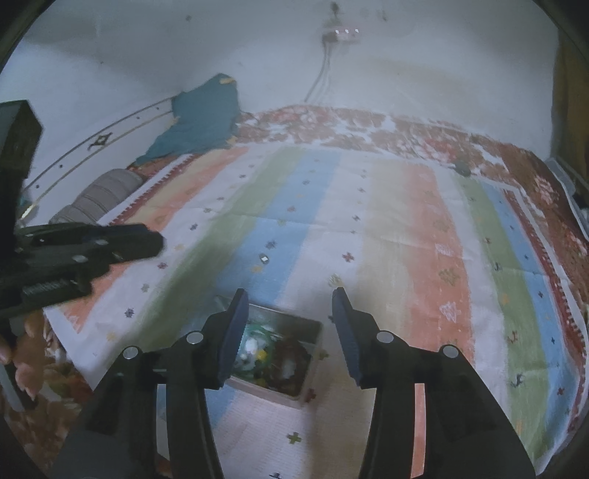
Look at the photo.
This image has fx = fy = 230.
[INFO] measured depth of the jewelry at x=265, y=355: 0.263 meters.
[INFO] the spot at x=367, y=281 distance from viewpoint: 0.338 meters.
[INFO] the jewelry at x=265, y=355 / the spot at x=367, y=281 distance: 0.188 meters.
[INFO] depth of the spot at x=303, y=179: 0.580 meters.
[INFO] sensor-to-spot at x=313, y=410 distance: 0.204 meters.
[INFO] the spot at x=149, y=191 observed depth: 0.639 meters.
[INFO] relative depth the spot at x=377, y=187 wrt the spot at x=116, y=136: -0.221 meters.
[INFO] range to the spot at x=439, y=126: 0.743 meters.
